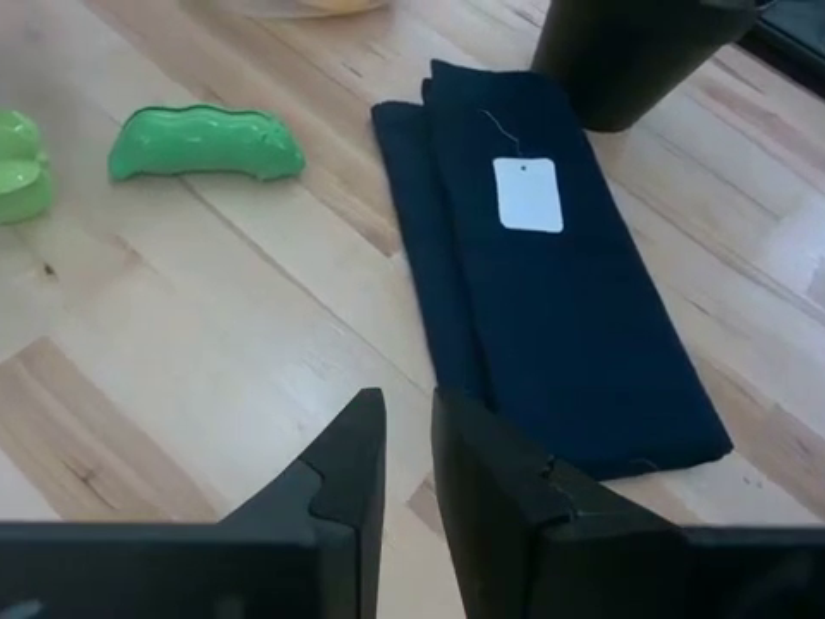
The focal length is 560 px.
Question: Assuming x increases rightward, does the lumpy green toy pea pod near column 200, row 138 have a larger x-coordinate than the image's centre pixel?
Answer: No

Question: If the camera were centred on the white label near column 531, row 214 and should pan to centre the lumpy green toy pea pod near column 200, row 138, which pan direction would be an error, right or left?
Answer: Right

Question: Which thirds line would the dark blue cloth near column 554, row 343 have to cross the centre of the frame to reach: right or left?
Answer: Left

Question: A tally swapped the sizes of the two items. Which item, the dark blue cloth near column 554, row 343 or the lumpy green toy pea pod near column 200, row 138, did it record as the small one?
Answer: The dark blue cloth

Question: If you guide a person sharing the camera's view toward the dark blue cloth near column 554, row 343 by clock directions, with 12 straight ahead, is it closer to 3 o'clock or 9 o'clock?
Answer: 3 o'clock

